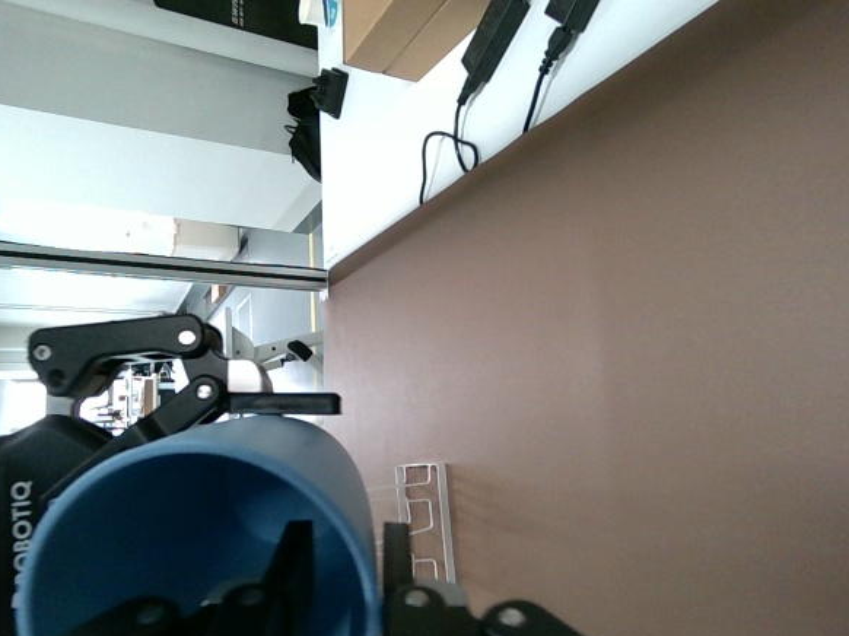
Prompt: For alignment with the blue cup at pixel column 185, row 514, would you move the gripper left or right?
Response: left

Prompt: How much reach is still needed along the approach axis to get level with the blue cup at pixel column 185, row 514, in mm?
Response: 16 mm

